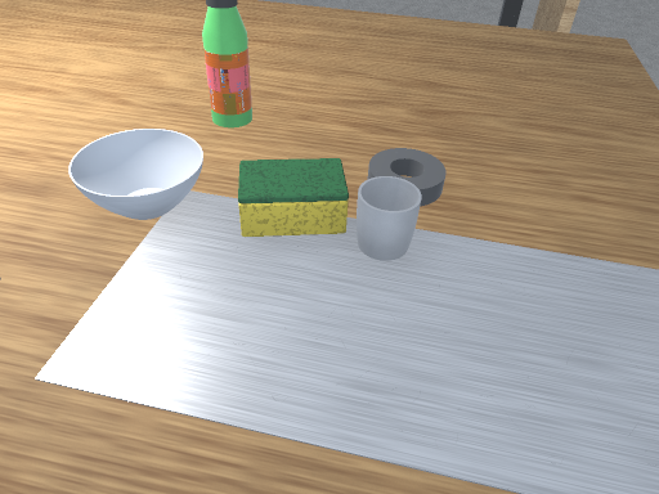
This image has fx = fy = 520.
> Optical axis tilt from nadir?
49 deg
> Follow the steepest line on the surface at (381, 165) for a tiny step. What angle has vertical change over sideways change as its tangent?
0 deg
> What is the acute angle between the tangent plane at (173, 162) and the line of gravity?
37 deg
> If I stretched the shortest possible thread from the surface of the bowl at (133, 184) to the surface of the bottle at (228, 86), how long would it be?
99 mm
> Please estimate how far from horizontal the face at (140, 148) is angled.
61 deg
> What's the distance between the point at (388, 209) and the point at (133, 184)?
227 mm
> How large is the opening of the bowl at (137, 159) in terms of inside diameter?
101 mm
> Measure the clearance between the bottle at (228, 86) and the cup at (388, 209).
213 mm
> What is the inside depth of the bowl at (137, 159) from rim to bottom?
43 mm
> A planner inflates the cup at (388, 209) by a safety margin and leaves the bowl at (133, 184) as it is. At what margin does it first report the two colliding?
130 mm
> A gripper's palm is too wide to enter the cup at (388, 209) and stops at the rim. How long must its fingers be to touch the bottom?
46 mm
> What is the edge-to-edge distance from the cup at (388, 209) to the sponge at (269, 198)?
8 mm
